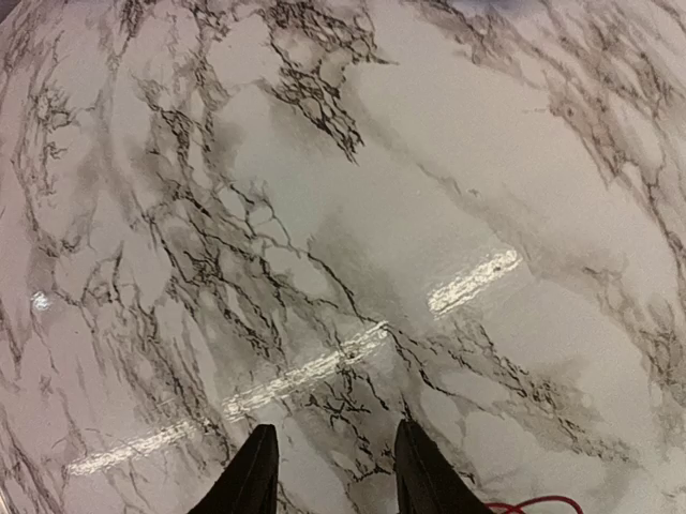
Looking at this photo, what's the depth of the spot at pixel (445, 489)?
Around 6.1cm.
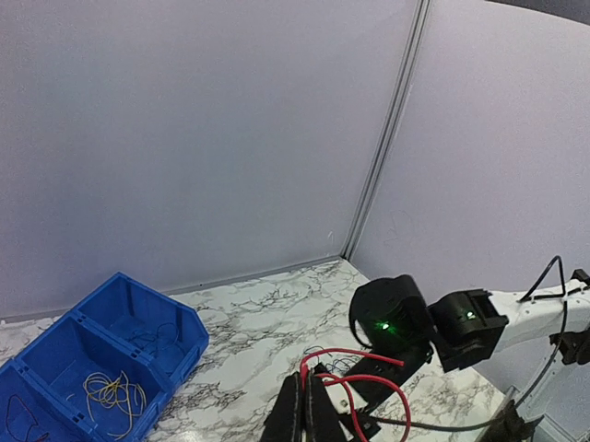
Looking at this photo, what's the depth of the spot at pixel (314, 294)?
Around 87.3cm.
